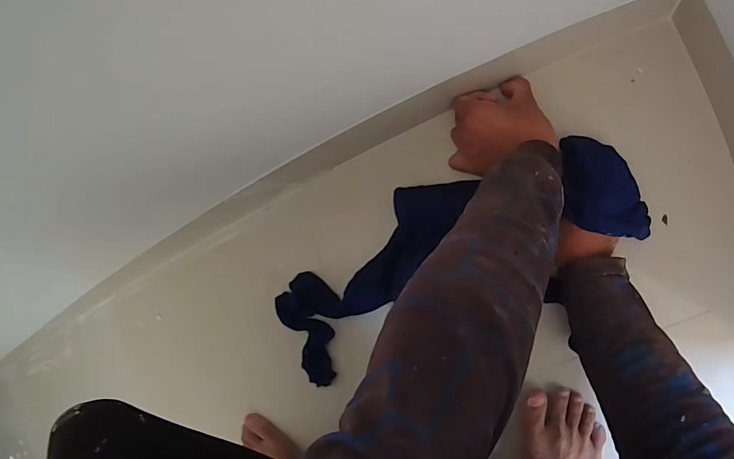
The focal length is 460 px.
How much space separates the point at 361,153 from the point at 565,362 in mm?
357

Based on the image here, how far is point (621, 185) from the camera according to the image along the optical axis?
417 millimetres

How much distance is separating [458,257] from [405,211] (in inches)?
9.69

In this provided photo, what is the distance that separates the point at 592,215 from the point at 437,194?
0.178 m

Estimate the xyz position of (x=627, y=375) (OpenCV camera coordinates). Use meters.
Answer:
(0.219, 0.133, 0.336)

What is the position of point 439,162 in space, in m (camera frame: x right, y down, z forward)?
(0.080, -0.074, 0.500)

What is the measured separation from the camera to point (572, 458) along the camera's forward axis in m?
0.441

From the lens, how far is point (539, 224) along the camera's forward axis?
318mm

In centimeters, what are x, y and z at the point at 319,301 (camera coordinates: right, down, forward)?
(-6.2, 9.1, 57.6)

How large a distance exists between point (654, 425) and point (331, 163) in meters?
0.445

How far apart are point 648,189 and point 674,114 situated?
9.5 centimetres

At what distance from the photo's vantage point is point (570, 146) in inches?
16.91

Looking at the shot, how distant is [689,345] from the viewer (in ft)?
1.385

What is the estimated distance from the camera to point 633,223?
414mm

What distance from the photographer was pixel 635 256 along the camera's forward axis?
443mm

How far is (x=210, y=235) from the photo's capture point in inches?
25.40

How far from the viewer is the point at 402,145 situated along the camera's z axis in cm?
51.0
